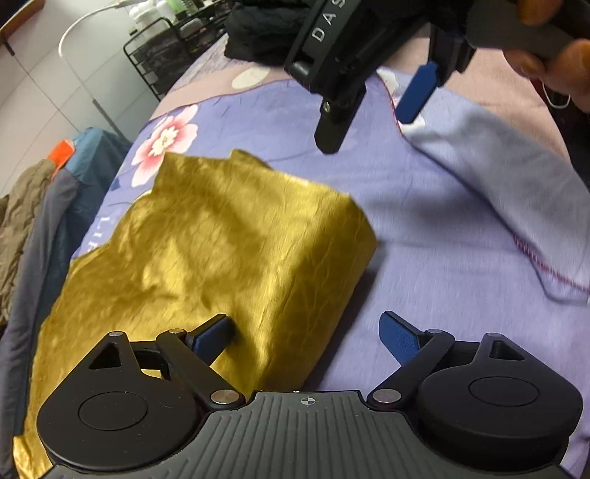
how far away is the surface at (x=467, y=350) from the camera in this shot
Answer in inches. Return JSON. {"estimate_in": 3.2}
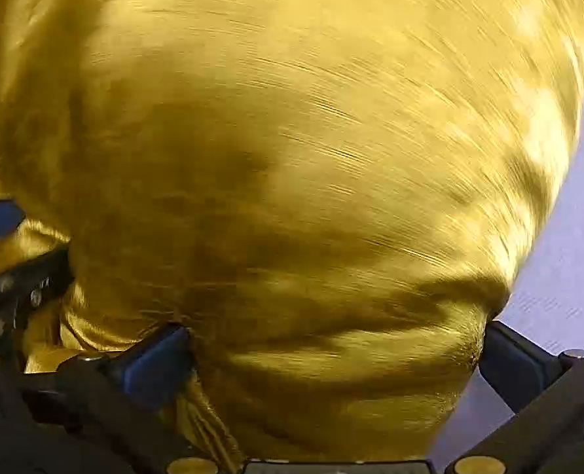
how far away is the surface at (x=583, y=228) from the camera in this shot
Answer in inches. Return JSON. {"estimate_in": 6.7}
